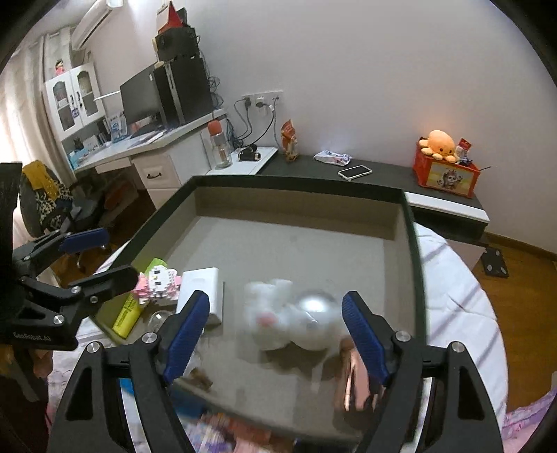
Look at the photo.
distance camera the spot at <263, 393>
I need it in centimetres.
Roughly 13.1 centimetres
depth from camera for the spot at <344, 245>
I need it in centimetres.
Roughly 22.8 centimetres
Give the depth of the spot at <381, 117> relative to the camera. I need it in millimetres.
Roughly 863 millimetres
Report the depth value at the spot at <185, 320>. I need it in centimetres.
Roughly 8.3 centimetres
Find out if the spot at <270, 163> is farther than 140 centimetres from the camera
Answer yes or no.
No
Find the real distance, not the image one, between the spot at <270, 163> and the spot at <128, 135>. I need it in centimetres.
Roughly 140.0 centimetres
